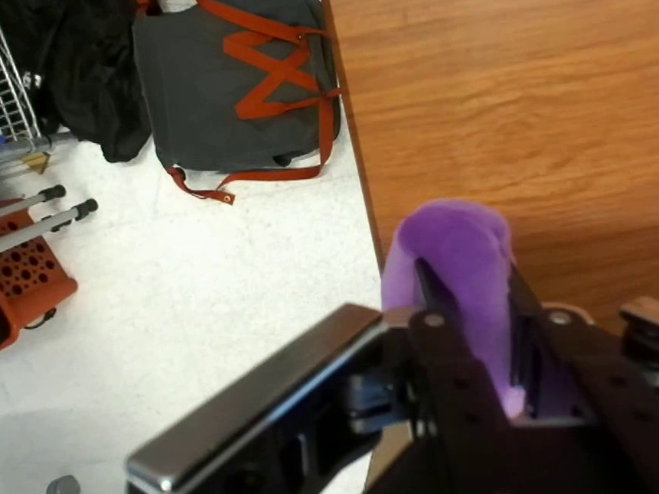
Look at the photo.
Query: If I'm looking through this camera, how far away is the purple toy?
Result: 161 mm.
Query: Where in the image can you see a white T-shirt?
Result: Not in frame.
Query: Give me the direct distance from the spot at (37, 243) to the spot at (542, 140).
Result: 1261 mm.
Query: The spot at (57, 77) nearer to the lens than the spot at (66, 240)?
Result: Yes.
